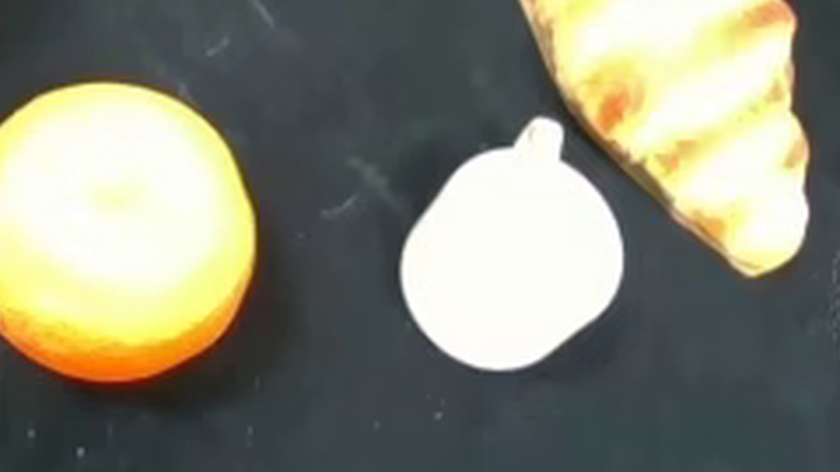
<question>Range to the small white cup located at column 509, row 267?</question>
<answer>30.6 cm</answer>
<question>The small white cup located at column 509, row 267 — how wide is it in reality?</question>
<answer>6.1 cm</answer>
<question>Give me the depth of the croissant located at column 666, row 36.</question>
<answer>34.8 cm</answer>
